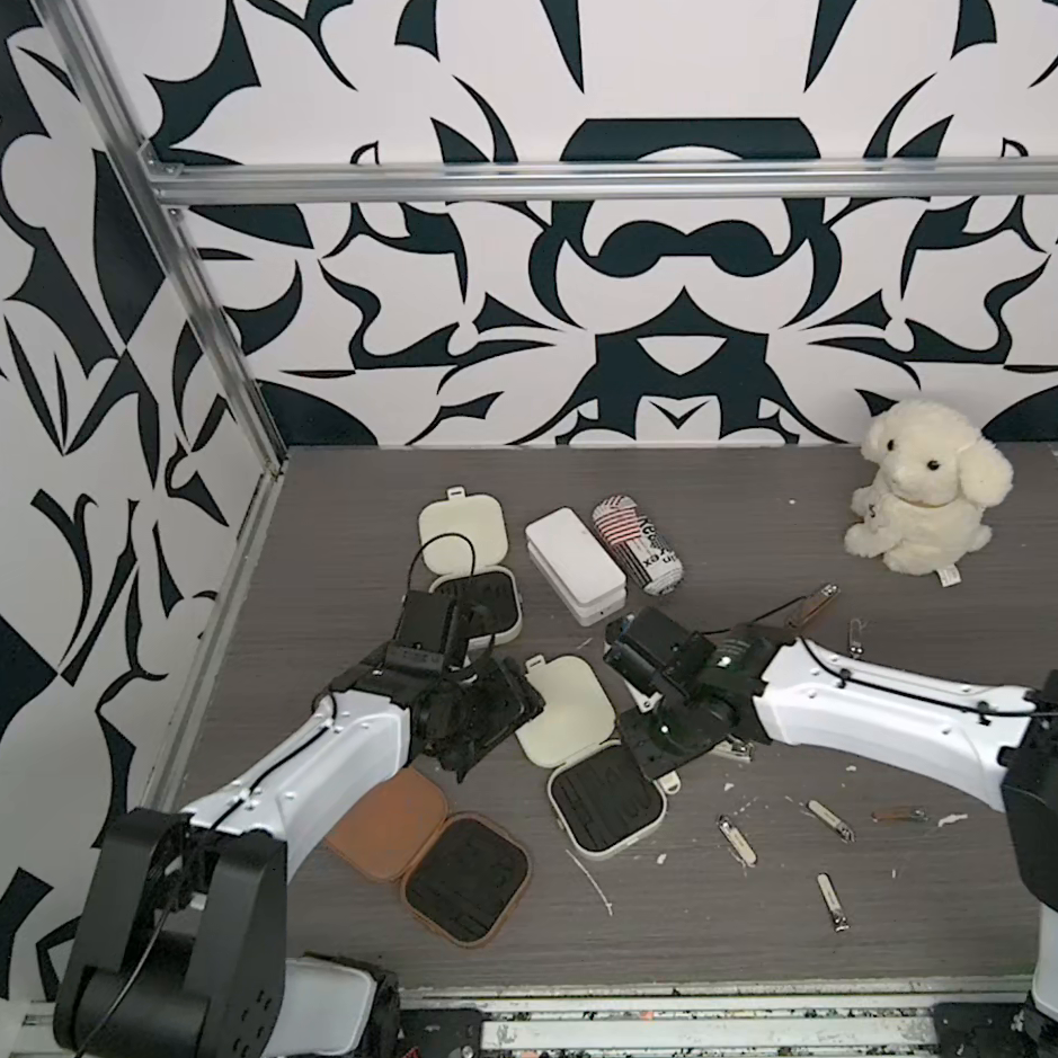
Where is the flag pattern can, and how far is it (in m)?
(620, 521), 1.103 m
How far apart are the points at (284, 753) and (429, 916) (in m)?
0.348
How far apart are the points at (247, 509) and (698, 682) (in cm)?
86.3
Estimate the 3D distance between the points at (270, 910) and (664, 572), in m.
0.669
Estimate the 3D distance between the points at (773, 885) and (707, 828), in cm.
8.5
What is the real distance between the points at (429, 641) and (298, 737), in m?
0.165
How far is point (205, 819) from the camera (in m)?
0.471
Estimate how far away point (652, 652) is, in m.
0.676
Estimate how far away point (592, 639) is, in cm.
103.2
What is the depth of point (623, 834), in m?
0.871
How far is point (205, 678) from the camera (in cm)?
105.6
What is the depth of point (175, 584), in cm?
103.4
